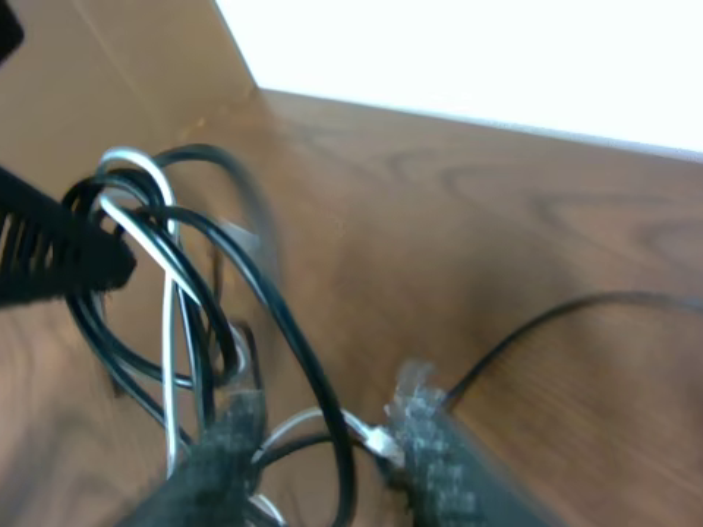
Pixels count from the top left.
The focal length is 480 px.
the point at (585, 485) camera range (millimeters): 275
larger camera distance the point at (180, 142) or the point at (406, 319): point at (180, 142)
depth to the point at (658, 151) (millimeters): 439
